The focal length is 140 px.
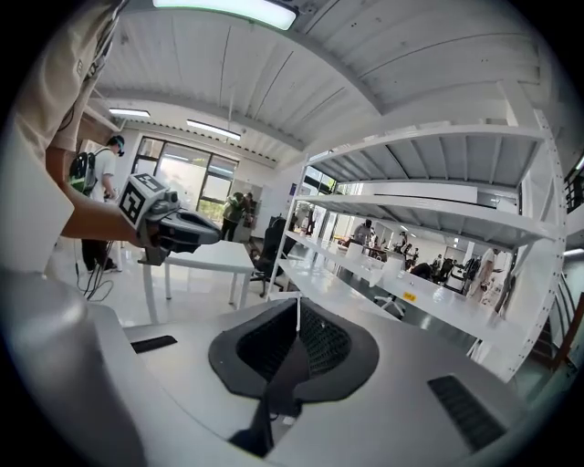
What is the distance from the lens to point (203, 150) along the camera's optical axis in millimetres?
3631

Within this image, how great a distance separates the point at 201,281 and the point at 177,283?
34.3 centimetres

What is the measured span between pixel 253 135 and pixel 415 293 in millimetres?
4040

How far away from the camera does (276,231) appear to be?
1.756 metres

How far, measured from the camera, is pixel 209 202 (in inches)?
163.11

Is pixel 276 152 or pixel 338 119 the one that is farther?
pixel 276 152

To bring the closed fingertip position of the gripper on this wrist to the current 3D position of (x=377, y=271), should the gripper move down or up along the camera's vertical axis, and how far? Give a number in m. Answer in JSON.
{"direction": "down", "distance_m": 0.151}

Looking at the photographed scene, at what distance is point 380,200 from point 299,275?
1042mm

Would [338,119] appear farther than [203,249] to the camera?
Yes

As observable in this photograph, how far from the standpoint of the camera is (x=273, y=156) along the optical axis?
4.101 metres

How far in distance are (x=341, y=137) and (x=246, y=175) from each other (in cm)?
332.2

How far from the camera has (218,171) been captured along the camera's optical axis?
4035 millimetres

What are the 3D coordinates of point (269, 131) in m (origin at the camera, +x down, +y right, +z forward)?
(-2.093, -0.583, 2.438)

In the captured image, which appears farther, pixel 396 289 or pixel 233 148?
pixel 233 148

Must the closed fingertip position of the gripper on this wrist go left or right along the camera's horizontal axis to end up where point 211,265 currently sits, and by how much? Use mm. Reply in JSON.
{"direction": "left", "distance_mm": 575}

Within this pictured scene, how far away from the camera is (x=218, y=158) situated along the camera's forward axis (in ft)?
12.872

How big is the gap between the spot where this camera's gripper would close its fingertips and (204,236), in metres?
0.185

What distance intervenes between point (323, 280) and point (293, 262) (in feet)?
1.577

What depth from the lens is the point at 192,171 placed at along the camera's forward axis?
3628 millimetres

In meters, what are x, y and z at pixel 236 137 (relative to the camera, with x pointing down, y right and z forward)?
(-2.010, -1.279, 2.405)

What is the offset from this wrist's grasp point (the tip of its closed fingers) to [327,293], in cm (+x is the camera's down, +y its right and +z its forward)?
(48.3, 26.7, 105.1)

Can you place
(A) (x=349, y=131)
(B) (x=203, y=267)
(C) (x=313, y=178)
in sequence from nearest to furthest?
(B) (x=203, y=267) < (A) (x=349, y=131) < (C) (x=313, y=178)

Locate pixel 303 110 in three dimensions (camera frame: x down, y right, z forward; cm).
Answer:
(-196.9, 8.8, 178.5)

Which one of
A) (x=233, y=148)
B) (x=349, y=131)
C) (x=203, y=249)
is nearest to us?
(x=203, y=249)

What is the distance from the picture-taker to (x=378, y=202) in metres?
0.701

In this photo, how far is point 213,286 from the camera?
1.712 metres

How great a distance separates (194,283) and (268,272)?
110.2cm
